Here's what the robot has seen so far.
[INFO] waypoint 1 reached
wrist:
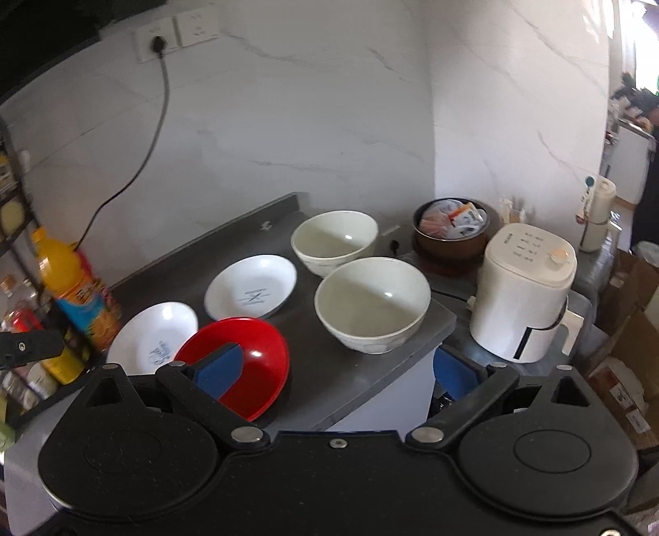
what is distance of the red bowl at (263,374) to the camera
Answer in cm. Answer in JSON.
{"result_cm": 39.3}
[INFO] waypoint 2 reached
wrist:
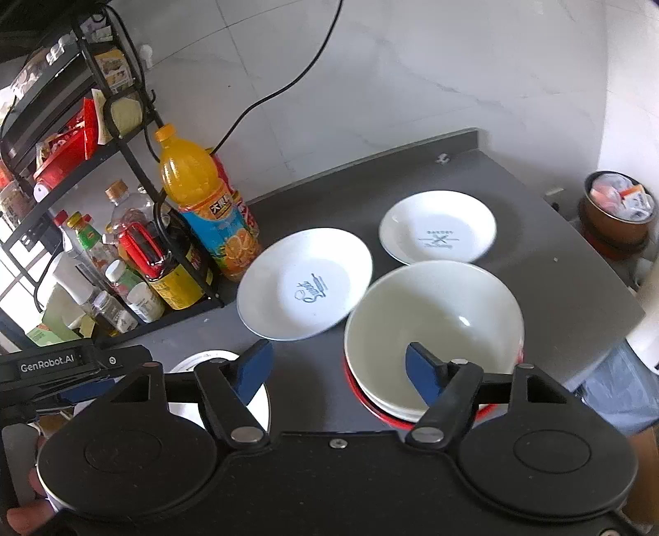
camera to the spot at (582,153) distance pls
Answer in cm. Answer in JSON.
{"result_cm": 67.8}
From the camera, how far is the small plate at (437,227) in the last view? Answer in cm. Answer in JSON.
{"result_cm": 46.6}
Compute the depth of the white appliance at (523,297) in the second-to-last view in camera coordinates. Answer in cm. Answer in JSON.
{"result_cm": 50.2}
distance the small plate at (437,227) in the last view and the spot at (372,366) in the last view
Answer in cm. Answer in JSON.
{"result_cm": 28.7}
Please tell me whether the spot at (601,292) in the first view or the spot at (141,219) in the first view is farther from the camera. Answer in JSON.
{"result": "spot at (601,292) in the first view"}
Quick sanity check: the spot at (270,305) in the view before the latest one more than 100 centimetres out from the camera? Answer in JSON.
{"result": false}
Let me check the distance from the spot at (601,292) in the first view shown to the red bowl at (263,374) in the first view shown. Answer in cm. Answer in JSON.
{"result_cm": 101.2}
